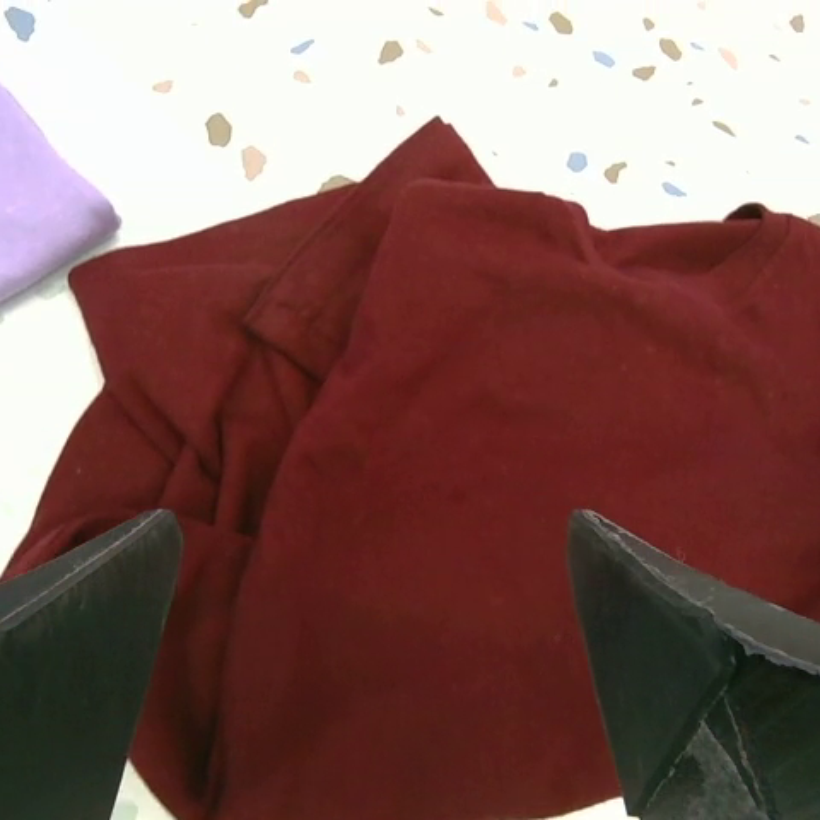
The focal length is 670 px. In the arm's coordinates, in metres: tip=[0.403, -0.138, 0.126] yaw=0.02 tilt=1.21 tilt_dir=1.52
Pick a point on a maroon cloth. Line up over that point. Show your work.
Maroon cloth: pixel (458, 366)
Spot straight below the gripper: (334, 573)
Offset right in the picture ≈ 0.041 m
Offset up in the picture ≈ 0.073 m
Picture right, in the arm's axes = (cos(yaw), sin(yaw)) = (cos(0.02), sin(0.02)) = (1.000, 0.020)
Picture up, in the arm's axes = (-sin(yaw), cos(yaw)) = (-0.020, 1.000)
Move = offset right * picture right + offset up * picture up = 0.041 * (1.000, 0.020) + 0.073 * (-0.020, 1.000) = (0.040, 0.074) m
New position = tip + move = (0.403, -0.138) + (0.040, 0.074) = (0.443, -0.064) m
Distance to move = sqrt(0.040^2 + 0.074^2) = 0.084 m
Lined up already (within 0.02 m)? 0.084 >= 0.02, so no
